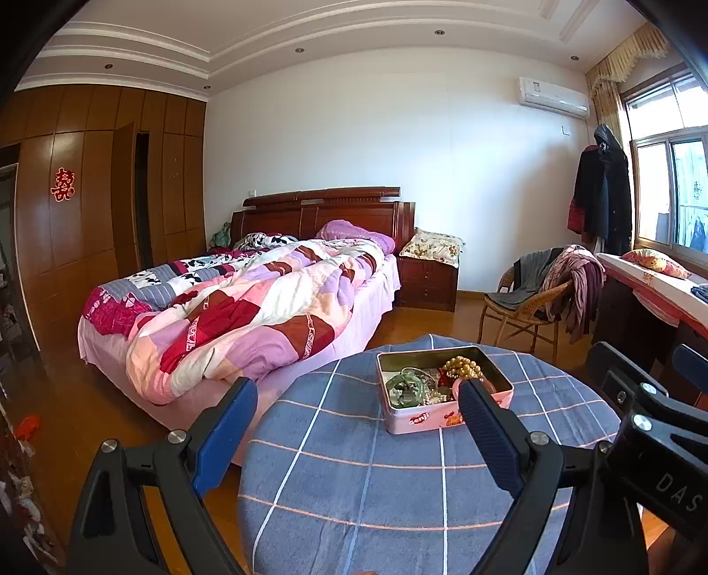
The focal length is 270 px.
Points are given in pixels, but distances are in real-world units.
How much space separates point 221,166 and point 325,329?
3226 mm

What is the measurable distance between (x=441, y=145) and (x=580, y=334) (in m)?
2.084

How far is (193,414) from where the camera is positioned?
2.274 feet

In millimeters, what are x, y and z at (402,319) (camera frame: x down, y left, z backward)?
(120, -370, -2202)

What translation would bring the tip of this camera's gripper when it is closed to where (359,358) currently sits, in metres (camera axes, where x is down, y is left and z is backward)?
(0.069, -0.005, -0.389)

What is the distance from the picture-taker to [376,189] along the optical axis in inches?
94.59

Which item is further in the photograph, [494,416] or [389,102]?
[389,102]

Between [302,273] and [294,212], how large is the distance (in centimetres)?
176.5

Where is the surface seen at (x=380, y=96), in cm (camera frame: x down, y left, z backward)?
(-212.0, -23.6, -216.9)

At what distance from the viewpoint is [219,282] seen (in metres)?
1.104

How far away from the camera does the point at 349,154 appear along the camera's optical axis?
8.083 ft

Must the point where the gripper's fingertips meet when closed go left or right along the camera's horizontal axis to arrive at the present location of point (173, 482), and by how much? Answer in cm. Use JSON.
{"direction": "left", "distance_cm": 4.8}

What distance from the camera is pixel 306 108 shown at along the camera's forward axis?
239.6 centimetres

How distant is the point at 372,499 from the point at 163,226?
135.37 inches

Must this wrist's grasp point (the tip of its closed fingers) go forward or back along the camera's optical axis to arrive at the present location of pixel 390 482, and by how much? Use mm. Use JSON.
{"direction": "forward", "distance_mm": 137}

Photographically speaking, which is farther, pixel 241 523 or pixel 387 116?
pixel 387 116

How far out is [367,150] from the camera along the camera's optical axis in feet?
7.883

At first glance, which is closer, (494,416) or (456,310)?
(494,416)

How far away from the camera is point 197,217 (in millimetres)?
3060

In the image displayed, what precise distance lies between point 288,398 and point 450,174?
2.528 m

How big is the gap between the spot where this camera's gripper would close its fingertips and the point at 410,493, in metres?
0.224

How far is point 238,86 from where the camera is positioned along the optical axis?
2456mm

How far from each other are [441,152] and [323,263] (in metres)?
1.844

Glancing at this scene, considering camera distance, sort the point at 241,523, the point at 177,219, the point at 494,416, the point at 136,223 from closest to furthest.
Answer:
the point at 494,416 → the point at 241,523 → the point at 136,223 → the point at 177,219

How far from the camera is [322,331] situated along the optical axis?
2.773 ft

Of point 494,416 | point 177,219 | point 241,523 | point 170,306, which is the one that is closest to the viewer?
point 494,416

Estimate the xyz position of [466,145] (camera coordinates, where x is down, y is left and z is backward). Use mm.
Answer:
(-1523, -1040, -2124)
